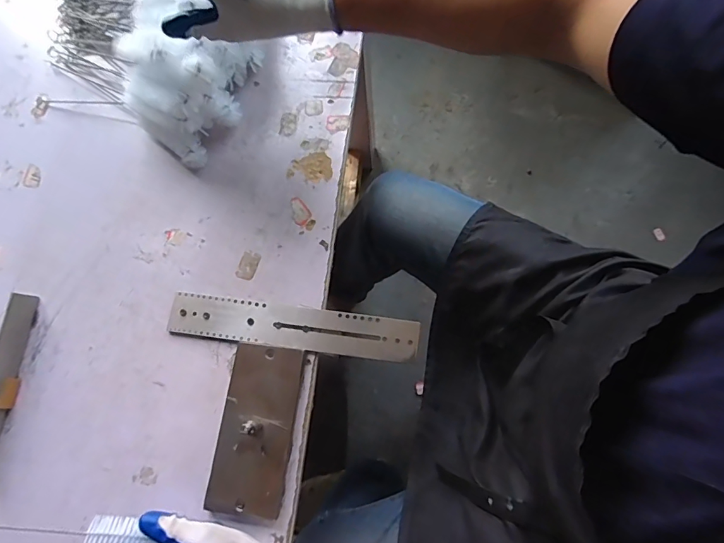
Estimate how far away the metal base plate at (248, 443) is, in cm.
47.8
